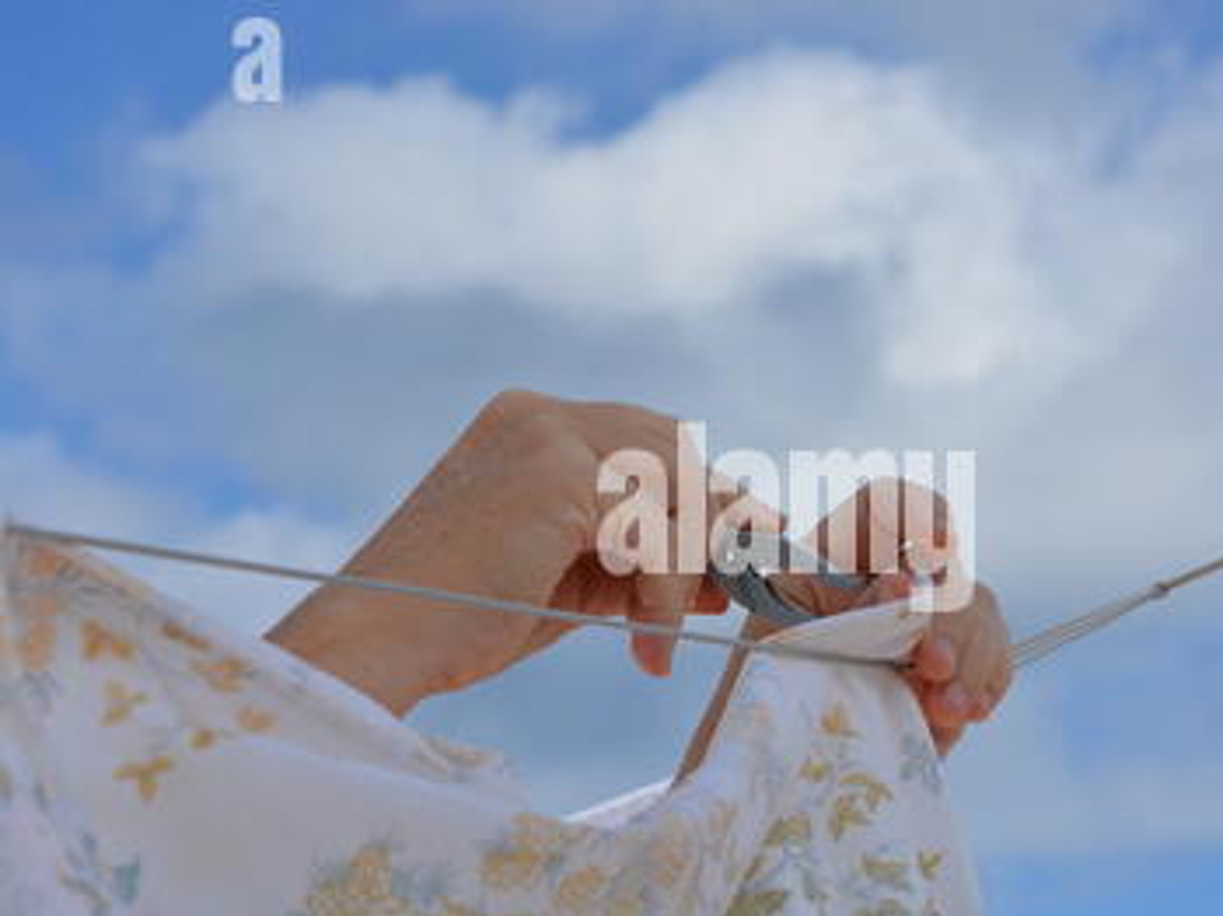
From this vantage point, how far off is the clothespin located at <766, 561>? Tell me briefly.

Depth: 1.198 metres.

